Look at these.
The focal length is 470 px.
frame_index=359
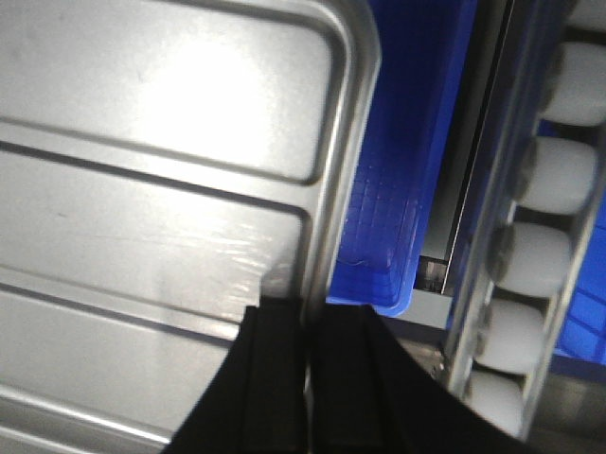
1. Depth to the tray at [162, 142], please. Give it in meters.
about 0.119 metres
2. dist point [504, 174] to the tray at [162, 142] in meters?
about 0.142 metres
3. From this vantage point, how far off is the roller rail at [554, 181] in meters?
about 0.185 metres
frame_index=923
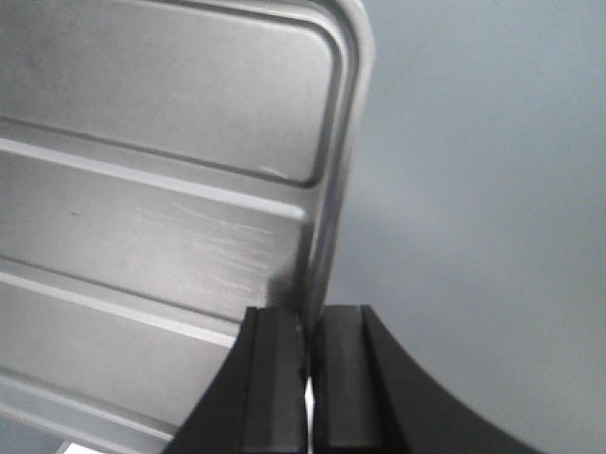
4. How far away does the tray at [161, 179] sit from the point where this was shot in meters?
about 0.128 metres
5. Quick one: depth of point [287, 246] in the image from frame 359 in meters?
about 0.119 metres
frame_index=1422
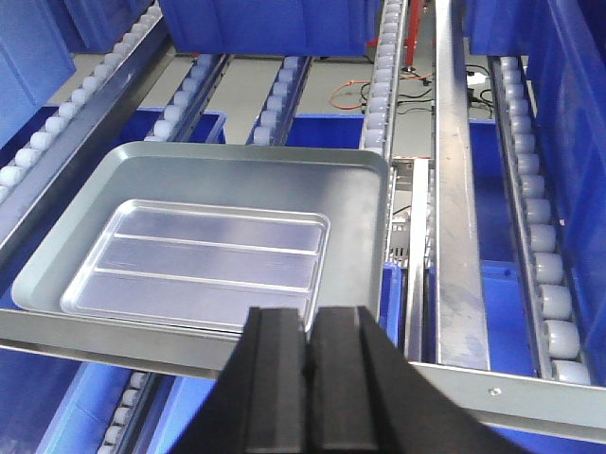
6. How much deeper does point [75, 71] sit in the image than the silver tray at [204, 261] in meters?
about 0.296 metres
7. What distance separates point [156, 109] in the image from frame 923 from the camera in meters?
about 0.115 metres
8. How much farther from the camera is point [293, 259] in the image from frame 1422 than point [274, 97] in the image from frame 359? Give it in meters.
0.329 metres
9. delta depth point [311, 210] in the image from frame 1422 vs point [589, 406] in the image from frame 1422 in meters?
about 0.167 metres
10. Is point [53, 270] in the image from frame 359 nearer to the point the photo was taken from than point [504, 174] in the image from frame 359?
yes
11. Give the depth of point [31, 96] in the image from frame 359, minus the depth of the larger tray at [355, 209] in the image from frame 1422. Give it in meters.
-0.359 metres
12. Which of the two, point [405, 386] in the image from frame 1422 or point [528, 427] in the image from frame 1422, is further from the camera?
point [528, 427] in the image from frame 1422
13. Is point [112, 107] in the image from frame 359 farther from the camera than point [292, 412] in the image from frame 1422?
yes
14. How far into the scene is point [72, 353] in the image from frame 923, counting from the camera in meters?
about 0.165 metres
